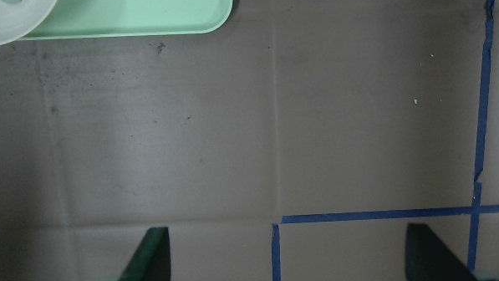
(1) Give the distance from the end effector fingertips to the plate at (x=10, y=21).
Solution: 387 millimeters
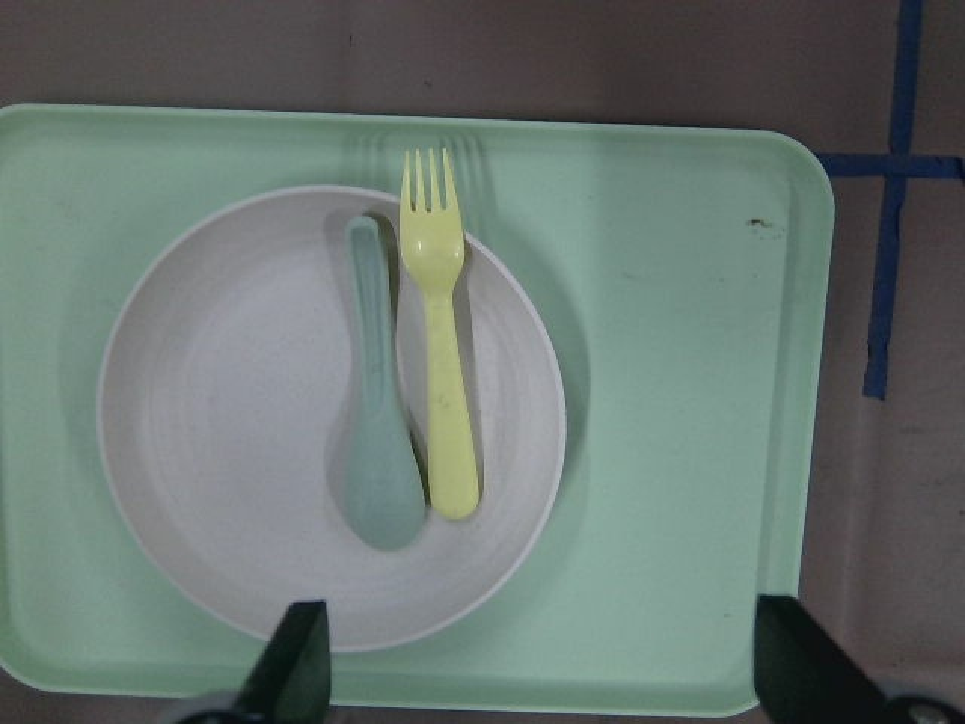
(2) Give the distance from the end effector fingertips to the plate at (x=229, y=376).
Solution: 206 millimeters
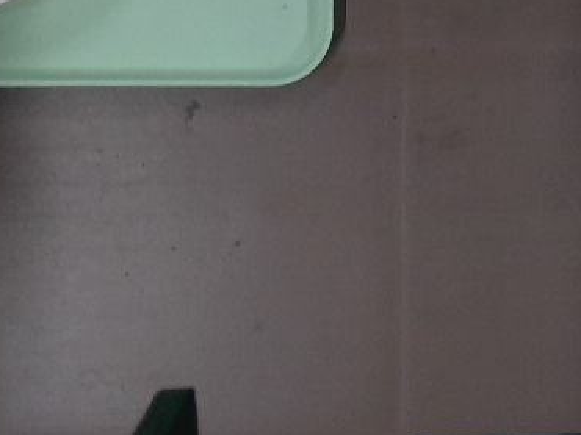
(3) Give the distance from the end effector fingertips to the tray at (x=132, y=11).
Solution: 311 millimeters
